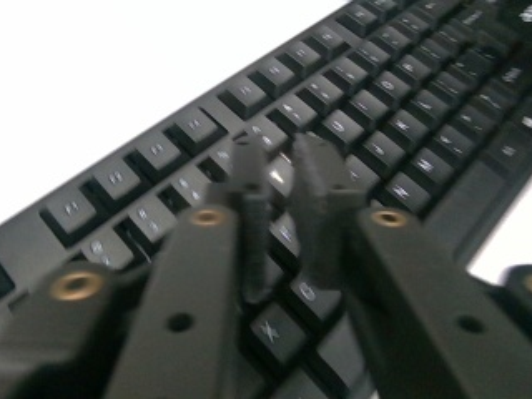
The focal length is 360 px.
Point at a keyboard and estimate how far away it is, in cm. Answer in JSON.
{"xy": [409, 82], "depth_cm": 17.3}
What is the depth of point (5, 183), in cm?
15.1
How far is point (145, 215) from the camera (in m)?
0.128
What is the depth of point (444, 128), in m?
0.160
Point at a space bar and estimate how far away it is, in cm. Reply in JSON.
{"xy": [456, 213], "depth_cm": 14.2}
